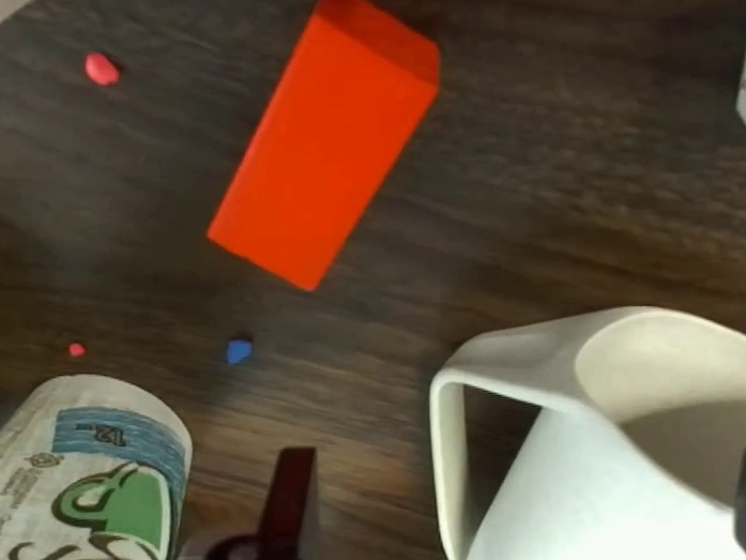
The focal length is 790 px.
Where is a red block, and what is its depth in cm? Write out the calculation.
Location: (352, 99)
Opposite edges: (266, 108), (388, 171)
Size in the image = √((388 - 266)² + (171 - 108)²) = 137 px
Physical size ≈ 2.9 cm
Depth = focal length · physical size / size in the image = 790 · 2.9 / 137 = 16.7 cm
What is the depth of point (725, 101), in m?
0.19
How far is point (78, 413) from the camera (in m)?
0.24
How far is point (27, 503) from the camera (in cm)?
20.5
